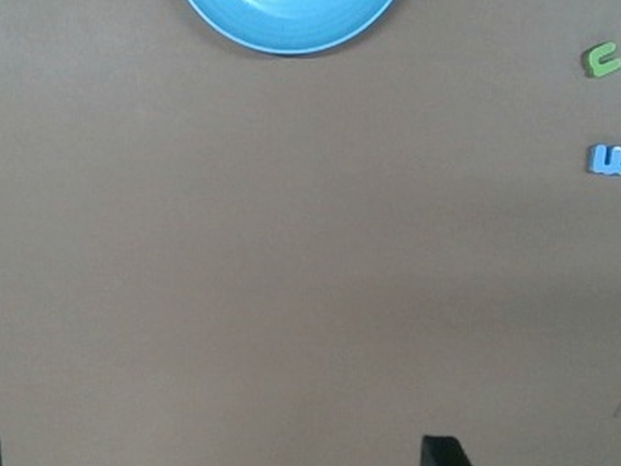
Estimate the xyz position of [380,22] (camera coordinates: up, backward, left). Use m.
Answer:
(0.175, -0.592, -0.057)

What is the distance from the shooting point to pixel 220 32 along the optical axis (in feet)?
1.854

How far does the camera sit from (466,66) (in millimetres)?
601

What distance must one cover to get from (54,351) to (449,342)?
35.6 cm

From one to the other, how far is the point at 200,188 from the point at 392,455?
30.0cm

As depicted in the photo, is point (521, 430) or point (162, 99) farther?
point (521, 430)

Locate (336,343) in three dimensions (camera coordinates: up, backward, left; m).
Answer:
(-0.098, -0.641, -0.022)

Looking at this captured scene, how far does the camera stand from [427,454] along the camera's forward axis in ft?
0.480

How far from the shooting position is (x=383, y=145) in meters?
0.611

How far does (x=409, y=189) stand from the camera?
619 millimetres

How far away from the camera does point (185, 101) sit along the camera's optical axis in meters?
0.598

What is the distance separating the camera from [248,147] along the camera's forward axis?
1.991ft

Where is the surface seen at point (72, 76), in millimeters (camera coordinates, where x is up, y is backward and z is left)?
(134, -590, 204)

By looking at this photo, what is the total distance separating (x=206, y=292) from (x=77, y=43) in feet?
0.795

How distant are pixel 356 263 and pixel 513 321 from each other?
0.149 metres

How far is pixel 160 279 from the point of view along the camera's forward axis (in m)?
0.625

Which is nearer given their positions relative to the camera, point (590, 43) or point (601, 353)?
point (590, 43)

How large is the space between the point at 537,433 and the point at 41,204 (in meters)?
0.490

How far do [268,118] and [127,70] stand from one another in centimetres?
12.7

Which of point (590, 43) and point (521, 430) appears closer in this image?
point (590, 43)

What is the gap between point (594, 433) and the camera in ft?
2.182
